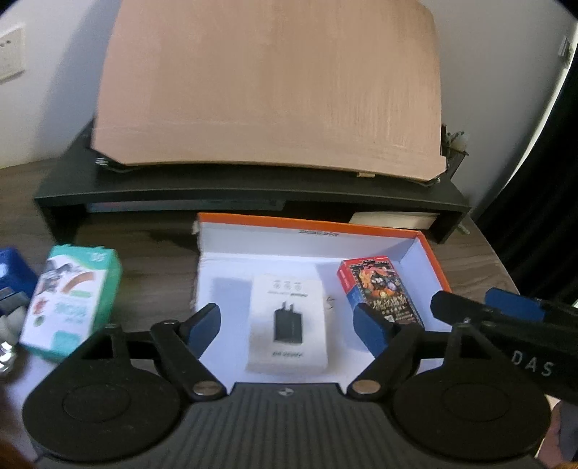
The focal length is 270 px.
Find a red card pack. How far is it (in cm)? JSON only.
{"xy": [379, 289], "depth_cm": 24.0}
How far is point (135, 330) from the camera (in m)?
0.19
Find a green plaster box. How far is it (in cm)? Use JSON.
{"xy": [72, 307], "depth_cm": 15.2}
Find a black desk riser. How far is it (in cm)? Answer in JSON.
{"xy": [253, 195], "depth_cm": 21.7}
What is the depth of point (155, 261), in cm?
23.5
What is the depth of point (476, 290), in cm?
30.4
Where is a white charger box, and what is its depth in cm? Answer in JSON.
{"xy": [287, 321], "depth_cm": 19.3}
